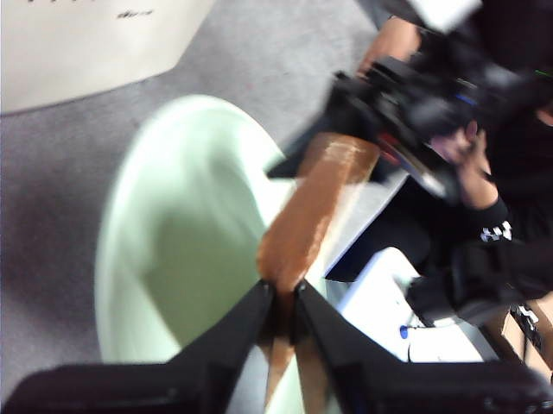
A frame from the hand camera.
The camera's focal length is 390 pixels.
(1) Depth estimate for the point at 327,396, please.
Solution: Around 66 mm.
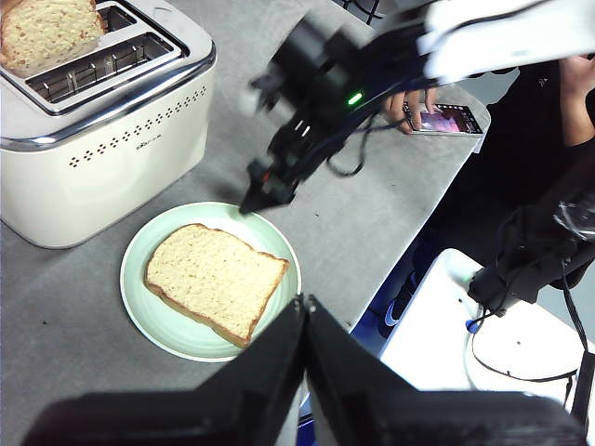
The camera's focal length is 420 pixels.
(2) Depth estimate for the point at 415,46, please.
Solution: Around 356 mm.
